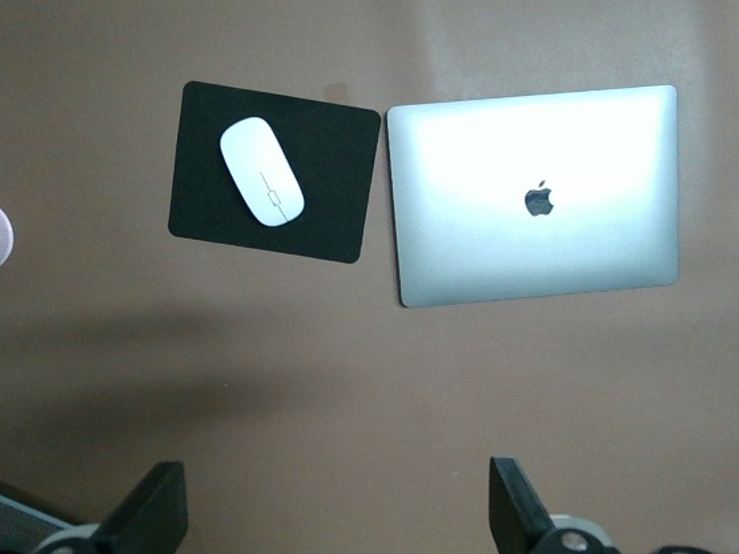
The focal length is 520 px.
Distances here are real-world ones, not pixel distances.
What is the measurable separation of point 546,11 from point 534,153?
0.144 metres

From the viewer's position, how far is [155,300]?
0.560 m

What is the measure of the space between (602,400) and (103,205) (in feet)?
1.931

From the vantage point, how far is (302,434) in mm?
583

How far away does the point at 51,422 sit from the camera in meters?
0.578

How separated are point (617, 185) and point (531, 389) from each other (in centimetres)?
24.0

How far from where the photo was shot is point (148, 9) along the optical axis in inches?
20.45

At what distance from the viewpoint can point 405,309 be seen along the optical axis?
0.564 metres

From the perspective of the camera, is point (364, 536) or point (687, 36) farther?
point (364, 536)

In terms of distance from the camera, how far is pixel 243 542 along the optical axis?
0.600 meters

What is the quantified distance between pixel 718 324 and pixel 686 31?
1.039 feet

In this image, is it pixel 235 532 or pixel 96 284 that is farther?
pixel 235 532

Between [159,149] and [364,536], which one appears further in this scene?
[364,536]

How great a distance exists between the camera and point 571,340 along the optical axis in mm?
571

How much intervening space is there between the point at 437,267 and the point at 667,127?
28.3 centimetres

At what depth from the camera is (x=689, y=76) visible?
0.533 metres

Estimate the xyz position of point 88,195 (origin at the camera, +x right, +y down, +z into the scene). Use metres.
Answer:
(-0.297, -0.087, 0.544)

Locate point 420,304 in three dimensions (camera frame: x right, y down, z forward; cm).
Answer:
(5.5, 3.0, 56.0)

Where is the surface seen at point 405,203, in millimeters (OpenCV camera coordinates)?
(38, -78, 543)

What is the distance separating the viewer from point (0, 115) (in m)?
0.532

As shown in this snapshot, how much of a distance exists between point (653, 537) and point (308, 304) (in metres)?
0.492
